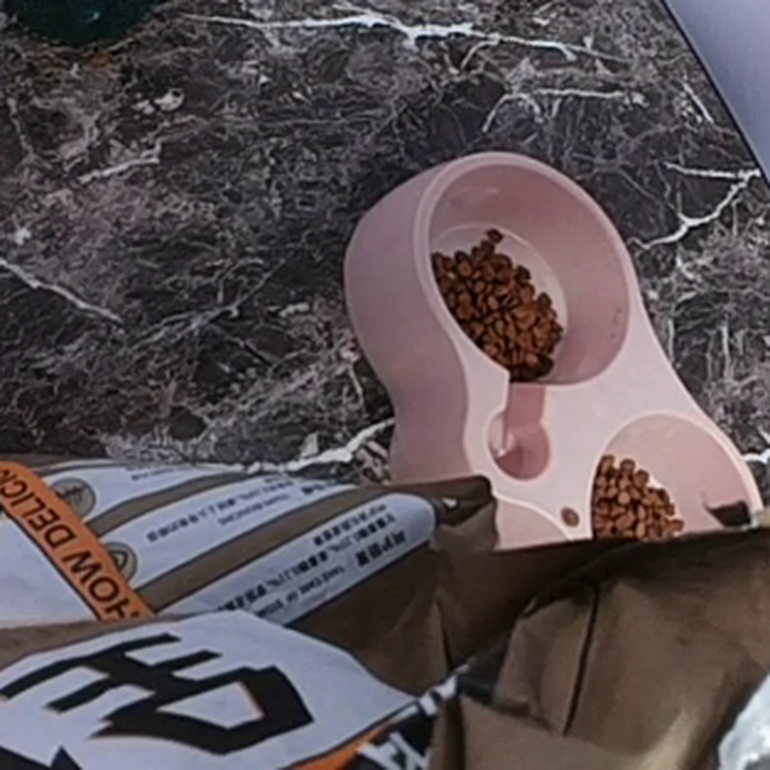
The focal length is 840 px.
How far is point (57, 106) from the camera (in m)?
0.361
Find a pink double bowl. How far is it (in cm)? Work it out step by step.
Location: (609, 398)
Endpoints: (408, 182), (589, 507)
Size in the image = sqrt((589 - 408)**2 + (507 - 182)**2) = 372 px
Physical size ~ 18.0 cm
Depth = focal length * physical size / size in the image = 840 * 18.0 / 372 = 40.6 cm
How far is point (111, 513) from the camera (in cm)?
19.1
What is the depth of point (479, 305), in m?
0.434
